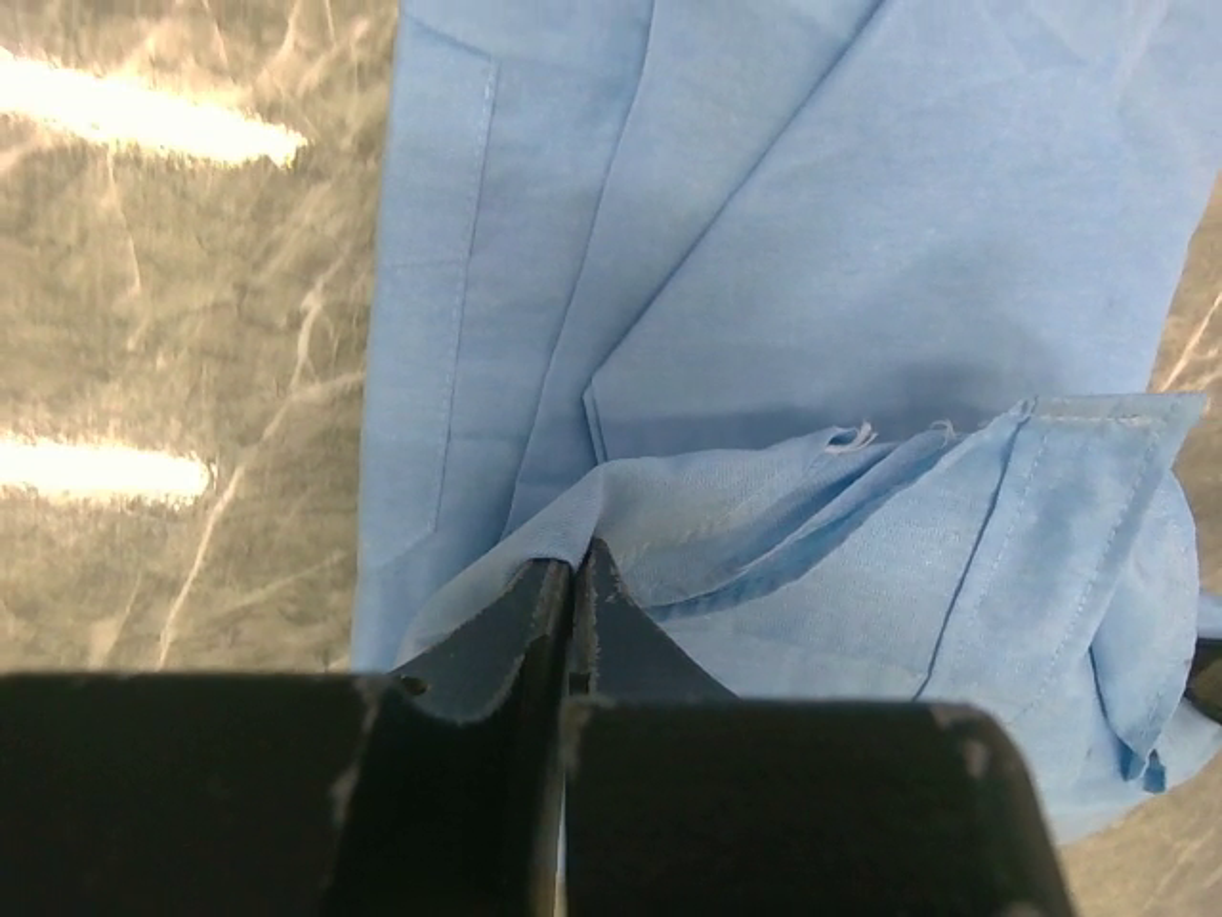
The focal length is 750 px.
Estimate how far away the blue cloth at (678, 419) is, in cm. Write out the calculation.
Real size: about 22.8 cm
Edges: (367, 419), (1192, 419)
Size in the image = 1192 - 367 = 825 px
Depth = focal length * real size / size in the image = 750 * 22.8 / 825 = 20.7 cm
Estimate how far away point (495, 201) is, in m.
0.180
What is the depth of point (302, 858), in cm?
2.9
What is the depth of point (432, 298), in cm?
18.2
